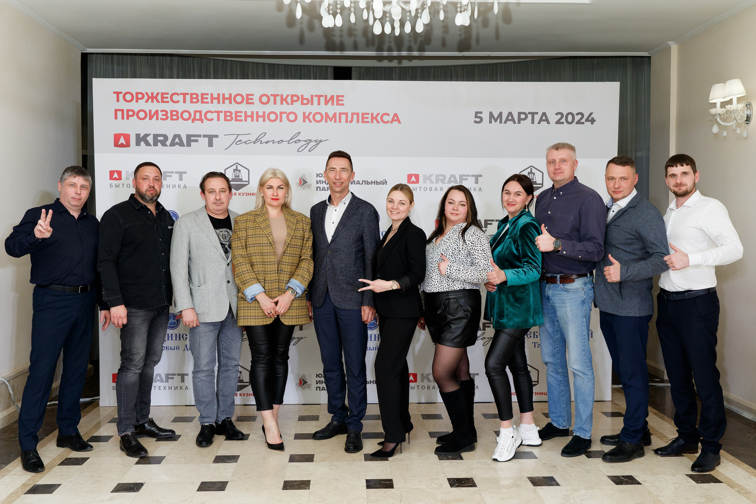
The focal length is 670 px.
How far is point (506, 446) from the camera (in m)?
4.07
